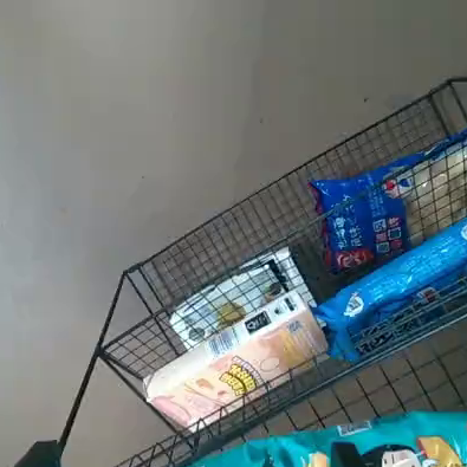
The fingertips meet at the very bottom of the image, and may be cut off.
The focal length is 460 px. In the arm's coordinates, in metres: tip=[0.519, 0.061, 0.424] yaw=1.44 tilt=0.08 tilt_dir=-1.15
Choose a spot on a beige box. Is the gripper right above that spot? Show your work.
Beige box: at (278, 337)
Spot straight below the gripper: (240, 283)
Gap right in the picture ≈ 0.036 m
Gap up in the picture ≈ -0.023 m
Picture right, in the arm's axes = (cos(yaw), sin(yaw)) = (cos(1.44), sin(1.44)) = (0.130, 0.991)
Picture up, in the arm's axes = (-sin(yaw), cos(yaw)) = (-0.991, 0.130)
Move = gap right · picture right + gap up · picture up = 0.036 · (0.130, 0.991) + (-0.023) · (-0.991, 0.130) = (0.027, 0.033) m
Goal = tip + move = (0.519, 0.061) + (0.027, 0.033) = (0.546, 0.094) m
Distance to move = √(0.027² + 0.033²) = 0.043 m
Lined up (within 0.02 m)? 0.043 ≥ 0.02, so no
